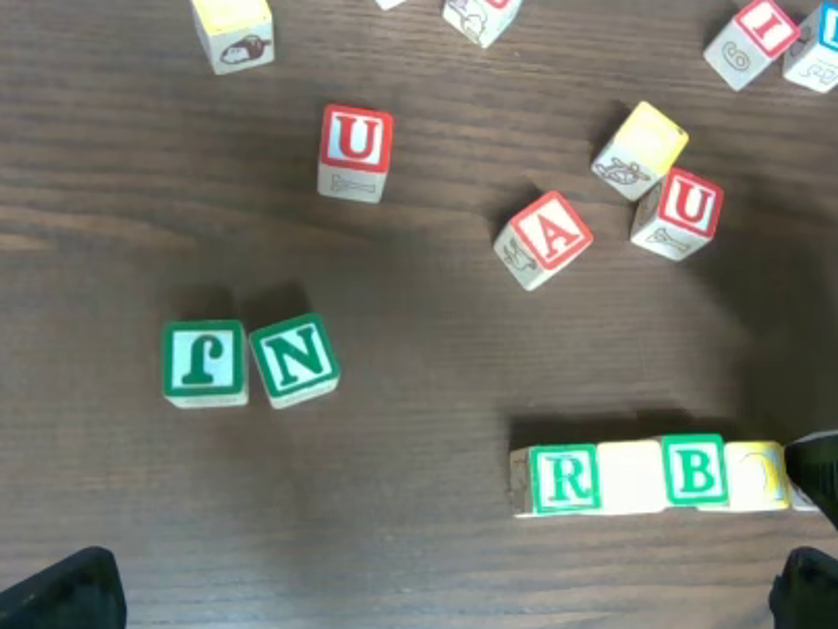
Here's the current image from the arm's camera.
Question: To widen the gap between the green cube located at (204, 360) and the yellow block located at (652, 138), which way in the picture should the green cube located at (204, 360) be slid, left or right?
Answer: left

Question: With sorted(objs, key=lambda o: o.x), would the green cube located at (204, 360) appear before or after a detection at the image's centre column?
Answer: before

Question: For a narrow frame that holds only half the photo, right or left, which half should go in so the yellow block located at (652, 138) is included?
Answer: right

